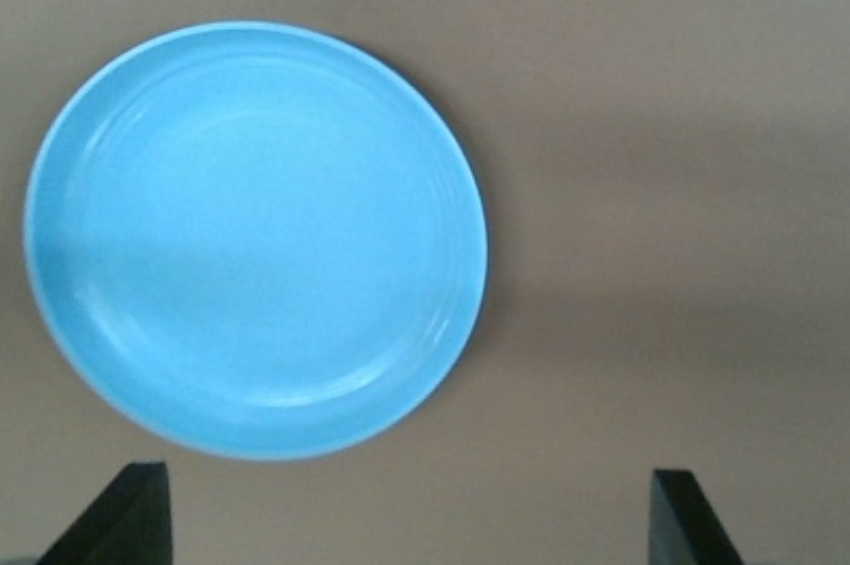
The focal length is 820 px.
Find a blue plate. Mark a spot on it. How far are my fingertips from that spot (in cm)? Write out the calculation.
Where the fingertips would meet: at (417, 488), depth ≈ 16.4 cm
Blue plate: at (258, 218), depth ≈ 36.7 cm
Forward = object depth - fingertip depth = 36.7 - 16.4 = 20.3 cm
Right of the fingertips ≈ -8.5 cm
Down from the fingertips ≈ -4.7 cm
Straight-line distance = √(forward² + right² + down²) = √(20.3² + (-8.5)² + (-4.7)²) = 22.5 cm
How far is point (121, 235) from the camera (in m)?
0.365
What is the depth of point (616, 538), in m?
0.416
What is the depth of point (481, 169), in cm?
37.0
